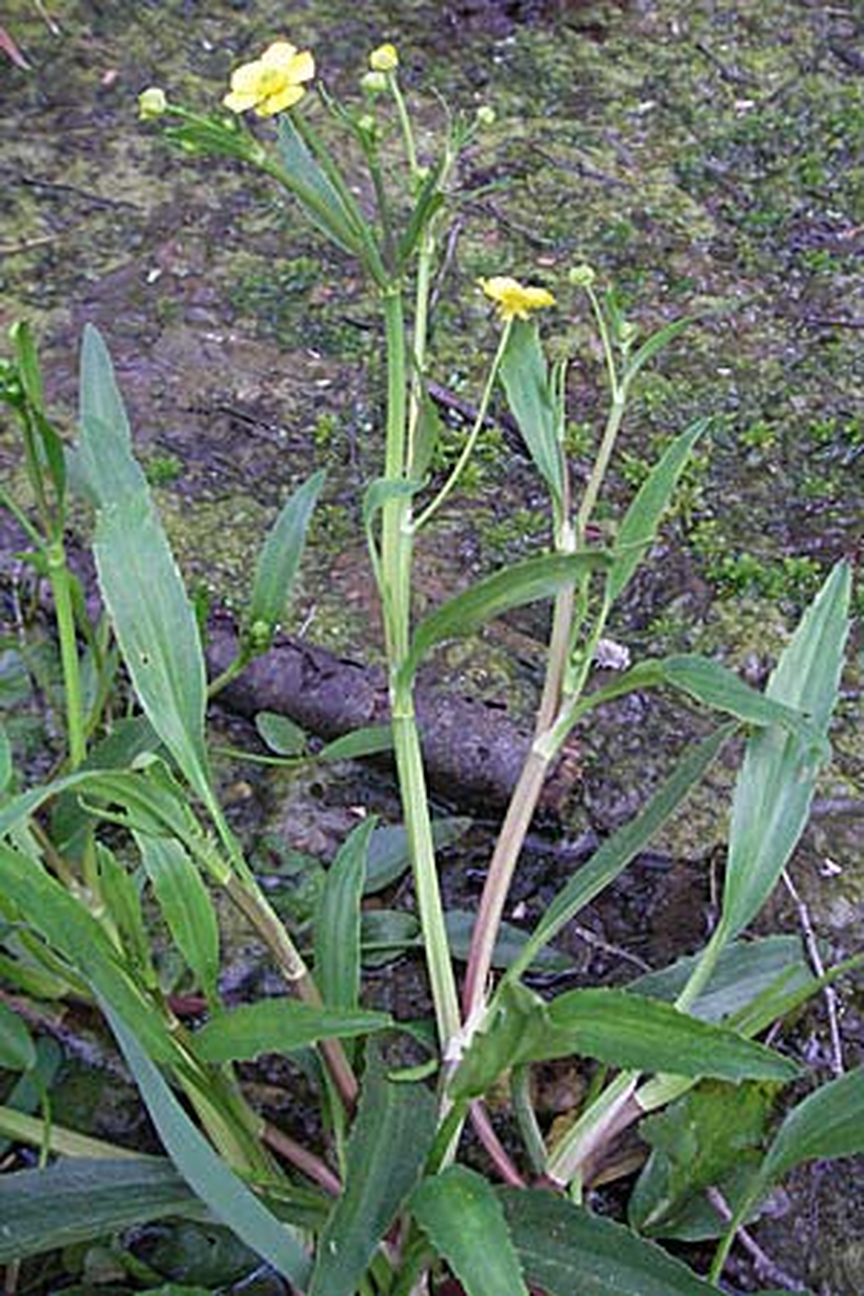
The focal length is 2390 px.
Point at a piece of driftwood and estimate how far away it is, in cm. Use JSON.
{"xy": [364, 701], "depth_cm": 74.0}
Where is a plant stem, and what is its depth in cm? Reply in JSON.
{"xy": [398, 655], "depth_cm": 61.6}
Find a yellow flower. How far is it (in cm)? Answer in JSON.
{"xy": [272, 82], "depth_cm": 59.5}
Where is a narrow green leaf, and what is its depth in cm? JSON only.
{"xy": [784, 756], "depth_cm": 60.0}
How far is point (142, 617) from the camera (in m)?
0.571
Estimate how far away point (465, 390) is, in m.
0.918
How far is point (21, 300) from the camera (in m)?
0.962
